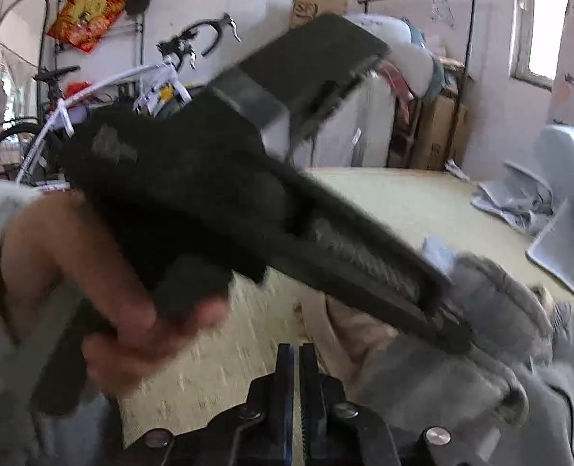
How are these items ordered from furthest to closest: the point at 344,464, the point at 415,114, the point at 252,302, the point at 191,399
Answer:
the point at 415,114
the point at 252,302
the point at 191,399
the point at 344,464

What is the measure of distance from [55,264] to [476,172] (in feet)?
5.50

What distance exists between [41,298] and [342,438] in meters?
0.12

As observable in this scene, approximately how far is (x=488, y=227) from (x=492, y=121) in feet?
2.94

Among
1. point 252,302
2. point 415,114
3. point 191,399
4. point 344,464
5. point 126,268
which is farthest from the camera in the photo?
point 415,114

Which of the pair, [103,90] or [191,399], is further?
[103,90]

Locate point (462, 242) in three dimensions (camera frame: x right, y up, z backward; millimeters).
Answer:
(388, -11, -578)

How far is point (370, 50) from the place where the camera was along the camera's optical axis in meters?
0.10

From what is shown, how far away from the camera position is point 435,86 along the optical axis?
94.7cm

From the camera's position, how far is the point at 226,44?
1.53m

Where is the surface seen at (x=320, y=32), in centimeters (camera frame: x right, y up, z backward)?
(1.2, 7.8, -9.4)

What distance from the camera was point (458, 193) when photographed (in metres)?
0.88

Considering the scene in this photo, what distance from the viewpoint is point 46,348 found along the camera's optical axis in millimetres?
84

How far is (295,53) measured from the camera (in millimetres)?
92

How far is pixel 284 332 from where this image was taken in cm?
34.1

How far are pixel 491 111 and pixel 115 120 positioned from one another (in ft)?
5.40

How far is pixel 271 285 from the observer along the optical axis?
41.8cm

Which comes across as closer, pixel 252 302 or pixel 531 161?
pixel 252 302

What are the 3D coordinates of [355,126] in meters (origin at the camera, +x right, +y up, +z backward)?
(0.266, 0.429, -1.111)

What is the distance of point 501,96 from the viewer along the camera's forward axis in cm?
107.7

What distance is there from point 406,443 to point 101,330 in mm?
116

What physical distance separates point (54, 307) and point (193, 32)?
1334 millimetres

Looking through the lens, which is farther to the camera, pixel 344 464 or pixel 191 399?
pixel 191 399
